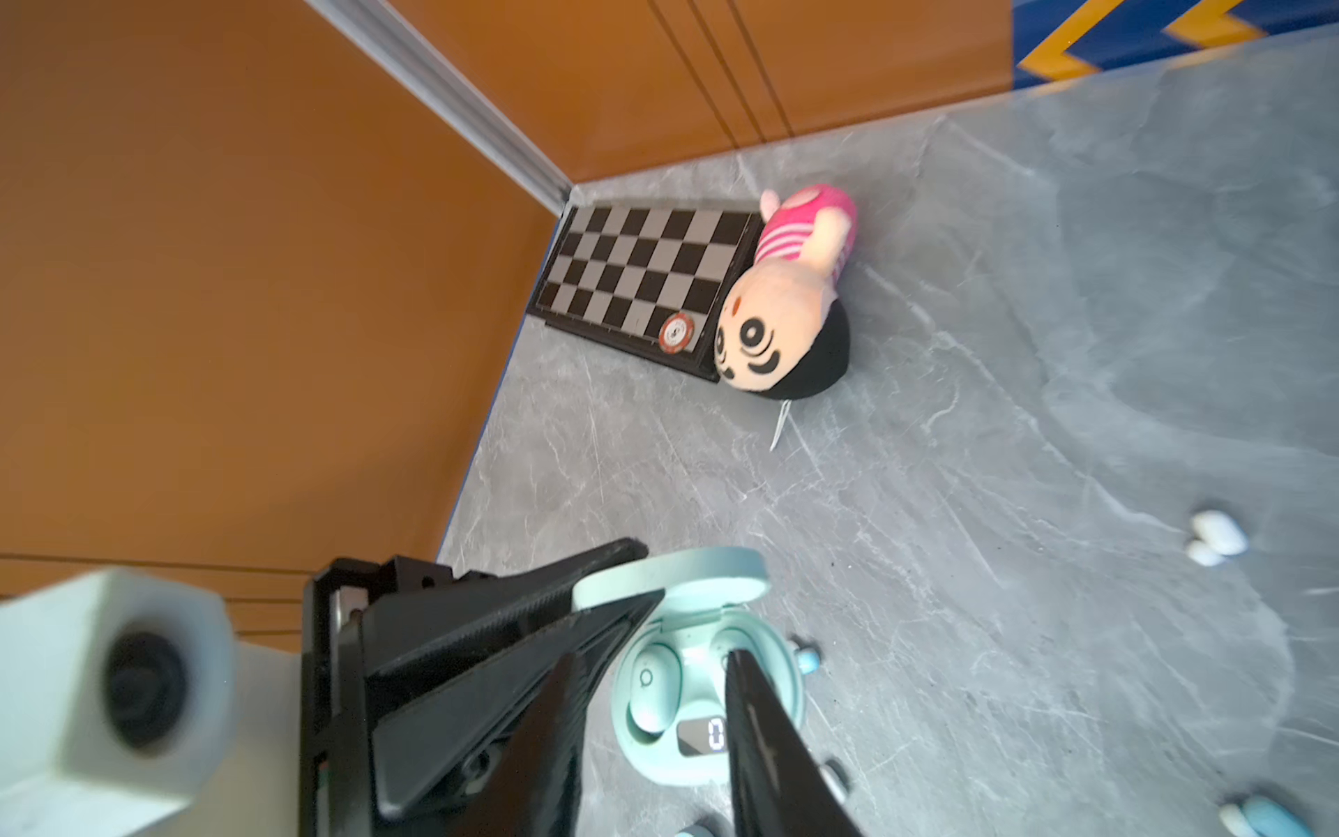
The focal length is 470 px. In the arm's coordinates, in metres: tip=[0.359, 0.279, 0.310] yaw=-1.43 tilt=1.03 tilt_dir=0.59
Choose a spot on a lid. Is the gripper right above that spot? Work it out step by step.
Lid: at (718, 577)
Going straight down, the gripper lands at: (912, 637)
Gap right in the image ≈ 0.003 m
Gap up in the image ≈ 0.019 m
Image right, in the arm's axes = (cos(yaw), sin(yaw)) = (cos(-1.43), sin(-1.43)) = (0.140, -0.990)
Image up, in the arm's axes = (-sin(yaw), cos(yaw)) = (0.990, 0.140)
Move = gap right × image right + gap up × image up = 0.003 × (0.140, -0.990) + 0.019 × (0.990, 0.140) = (0.019, 0.000) m
Goal = tip + move = (0.359, 0.279) + (0.019, 0.000) = (0.378, 0.279) m
Length of the move = √(0.019² + 0.000²) = 0.019 m
Lined up (within 0.02 m)? 0.019 < 0.02, so yes
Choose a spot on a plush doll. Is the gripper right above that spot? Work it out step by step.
Plush doll: at (783, 333)
Going straight down, the gripper lands at: (912, 637)
Gap right in the image ≈ -0.030 m
Gap up in the image ≈ 0.190 m
Image right, in the arm's axes = (cos(yaw), sin(yaw)) = (cos(-1.43), sin(-1.43)) = (0.140, -0.990)
Image up, in the arm's axes = (-sin(yaw), cos(yaw)) = (0.990, 0.140)
Move = gap right × image right + gap up × image up = -0.030 × (0.140, -0.990) + 0.190 × (0.990, 0.140) = (0.184, 0.056) m
Goal = tip + move = (0.359, 0.279) + (0.184, 0.056) = (0.543, 0.335) m
Length of the move = √(0.184² + 0.056²) = 0.192 m
Lined up (within 0.02 m)? 0.192 ≥ 0.02, so no
